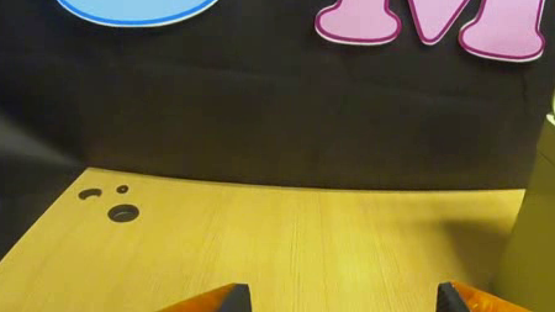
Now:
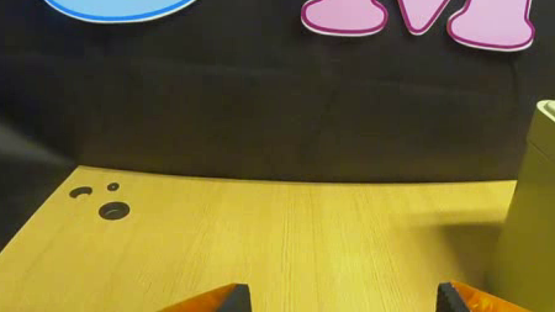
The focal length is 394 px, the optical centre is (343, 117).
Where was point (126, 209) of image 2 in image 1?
[135, 211]
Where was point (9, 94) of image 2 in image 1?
[20, 94]
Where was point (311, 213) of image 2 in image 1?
[320, 219]
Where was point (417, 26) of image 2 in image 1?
[429, 36]
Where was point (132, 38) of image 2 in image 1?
[146, 42]
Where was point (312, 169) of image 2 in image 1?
[322, 175]
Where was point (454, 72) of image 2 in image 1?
[465, 81]
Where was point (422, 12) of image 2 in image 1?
[434, 22]
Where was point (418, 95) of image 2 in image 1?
[429, 103]
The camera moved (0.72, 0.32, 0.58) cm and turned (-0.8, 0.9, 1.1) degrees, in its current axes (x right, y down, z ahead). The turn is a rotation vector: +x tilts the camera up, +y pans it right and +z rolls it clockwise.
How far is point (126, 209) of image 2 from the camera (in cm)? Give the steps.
In image 1: (135, 211)
Lens distortion: too large to triangulate
Depth by eye ≈ 52.8 cm
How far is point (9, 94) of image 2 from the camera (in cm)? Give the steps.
In image 1: (20, 94)
Lens distortion: too large to triangulate
Depth by eye ≈ 45.4 cm
